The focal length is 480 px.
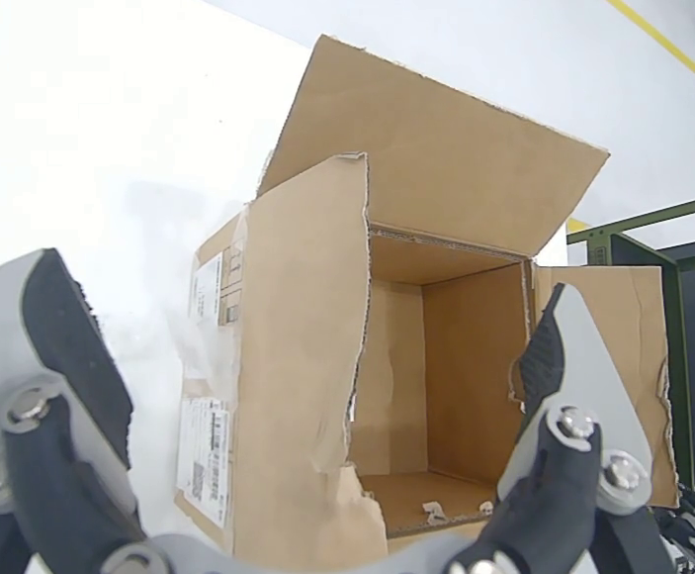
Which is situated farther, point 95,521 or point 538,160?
point 538,160

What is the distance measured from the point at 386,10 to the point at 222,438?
5.289 feet

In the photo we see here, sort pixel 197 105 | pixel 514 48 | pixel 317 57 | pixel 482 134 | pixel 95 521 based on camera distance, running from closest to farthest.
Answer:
1. pixel 95 521
2. pixel 317 57
3. pixel 482 134
4. pixel 197 105
5. pixel 514 48

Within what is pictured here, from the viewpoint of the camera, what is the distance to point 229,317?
0.336m

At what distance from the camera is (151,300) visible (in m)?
0.435

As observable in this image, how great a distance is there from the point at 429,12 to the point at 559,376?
73.68 inches

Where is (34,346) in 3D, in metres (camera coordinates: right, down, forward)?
(-0.059, 0.011, 0.084)

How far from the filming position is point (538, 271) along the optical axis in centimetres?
49.0

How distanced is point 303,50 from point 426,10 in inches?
52.15

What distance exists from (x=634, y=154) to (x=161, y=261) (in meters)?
2.476

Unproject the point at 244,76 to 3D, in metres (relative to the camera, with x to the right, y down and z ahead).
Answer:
(-0.118, -0.243, 0.525)

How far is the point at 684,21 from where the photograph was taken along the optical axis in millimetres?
2980

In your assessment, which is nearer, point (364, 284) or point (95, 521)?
point (95, 521)

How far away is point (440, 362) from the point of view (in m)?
0.576

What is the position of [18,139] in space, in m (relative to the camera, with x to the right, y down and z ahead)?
(-0.295, -0.132, 0.389)

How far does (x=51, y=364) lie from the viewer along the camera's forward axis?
86 mm

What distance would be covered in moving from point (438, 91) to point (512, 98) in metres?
1.732

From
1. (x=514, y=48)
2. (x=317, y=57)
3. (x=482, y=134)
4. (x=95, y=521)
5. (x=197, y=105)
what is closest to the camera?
(x=95, y=521)

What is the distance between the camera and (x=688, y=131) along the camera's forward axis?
268.1 centimetres

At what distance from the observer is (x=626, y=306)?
1.576 feet

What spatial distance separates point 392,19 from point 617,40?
154.0cm

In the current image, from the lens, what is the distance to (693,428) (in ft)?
4.036

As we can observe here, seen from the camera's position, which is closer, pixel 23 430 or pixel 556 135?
pixel 23 430
